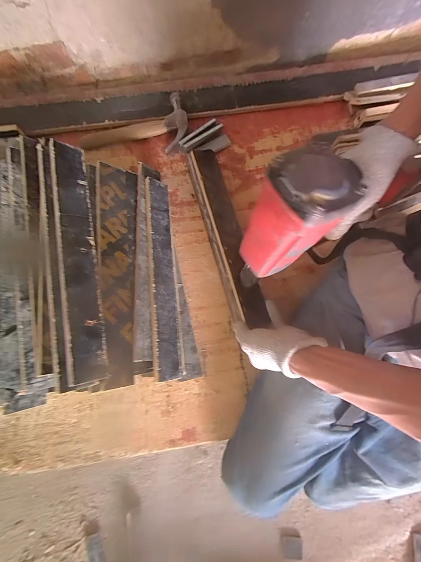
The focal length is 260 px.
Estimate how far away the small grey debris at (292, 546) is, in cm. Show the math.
Edges: (292, 535), (292, 560)
Actual size: about 9.2 cm
Apparent size = 560 - 535 = 25 px
Distance = focal length * actual size / apparent size = 260 * 9.2 / 25 = 95.7 cm
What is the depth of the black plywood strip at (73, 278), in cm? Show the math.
Edges: (67, 145), (87, 385)
Actual size: about 35.5 cm
Apparent size = sqrt((87 - 67)^2 + (385 - 145)^2) = 241 px
Distance = focal length * actual size / apparent size = 260 * 35.5 / 241 = 38.3 cm
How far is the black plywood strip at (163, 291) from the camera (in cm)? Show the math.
Edges: (157, 181), (168, 381)
Actual size: about 36.7 cm
Apparent size = sqrt((168 - 157)^2 + (381 - 181)^2) = 200 px
Distance = focal length * actual size / apparent size = 260 * 36.7 / 200 = 47.7 cm
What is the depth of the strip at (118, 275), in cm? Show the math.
Edges: (116, 168), (116, 388)
Actual size: about 36.2 cm
Apparent size = 388 - 168 = 220 px
Distance = focal length * actual size / apparent size = 260 * 36.2 / 220 = 42.8 cm
